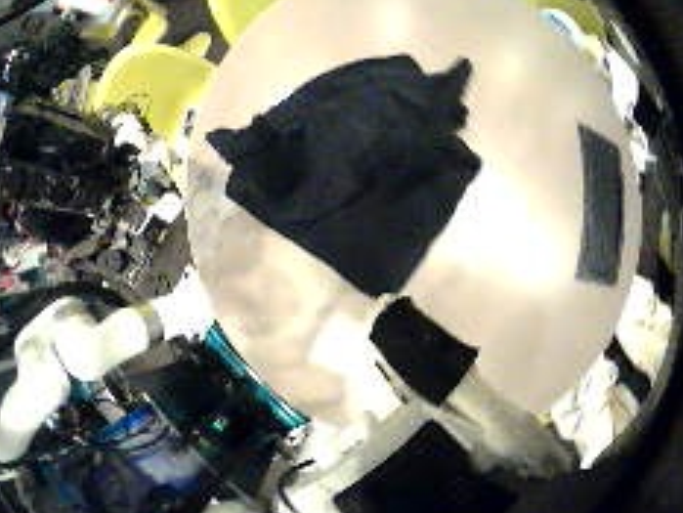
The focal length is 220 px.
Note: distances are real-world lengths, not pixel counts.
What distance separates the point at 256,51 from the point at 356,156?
28.8cm

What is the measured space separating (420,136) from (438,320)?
228 mm

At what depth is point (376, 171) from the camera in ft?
0.852

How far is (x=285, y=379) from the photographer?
356 mm

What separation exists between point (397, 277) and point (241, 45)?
1.594 feet

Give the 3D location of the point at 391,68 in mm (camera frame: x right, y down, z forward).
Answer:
(80, -241, 235)

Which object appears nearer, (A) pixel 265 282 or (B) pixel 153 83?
(A) pixel 265 282

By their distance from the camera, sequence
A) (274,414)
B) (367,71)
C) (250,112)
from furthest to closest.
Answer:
(274,414), (250,112), (367,71)

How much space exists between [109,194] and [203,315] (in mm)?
363

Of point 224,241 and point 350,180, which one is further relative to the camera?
point 224,241

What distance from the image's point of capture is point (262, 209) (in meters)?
0.299

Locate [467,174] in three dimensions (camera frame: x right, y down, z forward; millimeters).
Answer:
(145, -87, 229)

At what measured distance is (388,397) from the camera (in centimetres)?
31.9

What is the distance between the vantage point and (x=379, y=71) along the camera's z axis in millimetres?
239

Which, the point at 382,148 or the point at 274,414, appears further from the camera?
the point at 274,414

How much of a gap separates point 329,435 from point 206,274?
435 millimetres

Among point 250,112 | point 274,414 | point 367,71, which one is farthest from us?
point 274,414

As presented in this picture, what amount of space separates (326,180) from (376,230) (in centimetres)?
8.9

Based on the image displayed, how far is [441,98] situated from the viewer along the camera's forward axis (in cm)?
21.4

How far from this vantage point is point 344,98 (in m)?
0.251

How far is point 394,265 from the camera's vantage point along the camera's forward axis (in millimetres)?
275

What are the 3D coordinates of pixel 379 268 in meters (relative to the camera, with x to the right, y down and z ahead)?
(0.047, 0.015, 0.279)

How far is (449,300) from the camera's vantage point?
0.281m
